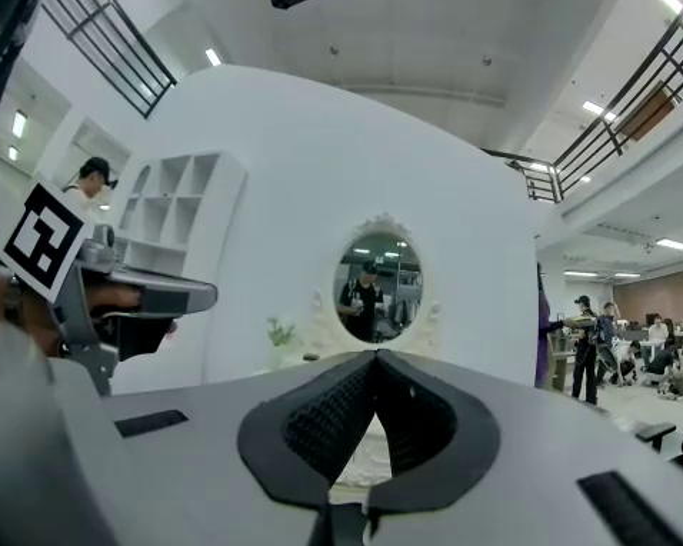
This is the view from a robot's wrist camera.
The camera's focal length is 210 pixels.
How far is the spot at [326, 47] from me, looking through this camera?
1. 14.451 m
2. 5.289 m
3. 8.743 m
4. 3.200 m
4.
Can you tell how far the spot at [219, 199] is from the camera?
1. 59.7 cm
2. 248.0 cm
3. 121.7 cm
3.
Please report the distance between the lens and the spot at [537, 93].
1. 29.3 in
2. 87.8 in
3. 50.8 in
2.
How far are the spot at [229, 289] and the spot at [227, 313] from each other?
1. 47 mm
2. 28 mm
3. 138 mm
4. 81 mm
3.
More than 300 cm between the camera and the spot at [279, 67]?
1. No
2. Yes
2.
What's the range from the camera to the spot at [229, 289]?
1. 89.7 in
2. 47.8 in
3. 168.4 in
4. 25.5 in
2.
